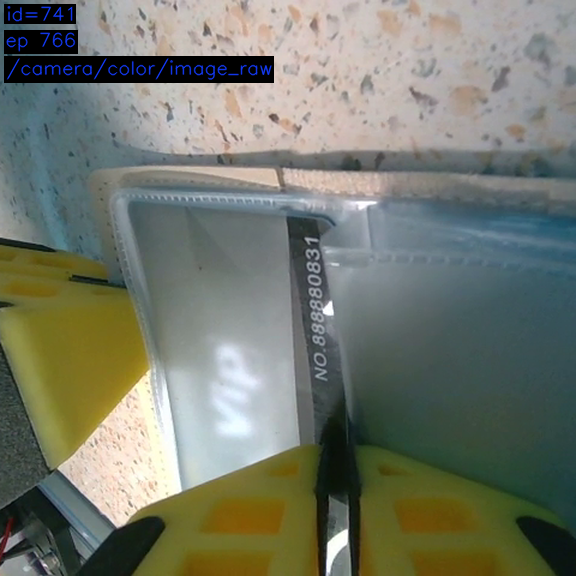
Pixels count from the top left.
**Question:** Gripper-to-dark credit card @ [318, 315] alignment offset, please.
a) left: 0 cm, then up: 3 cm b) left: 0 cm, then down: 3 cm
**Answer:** a)

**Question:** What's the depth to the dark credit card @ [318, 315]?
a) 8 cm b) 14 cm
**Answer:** a)

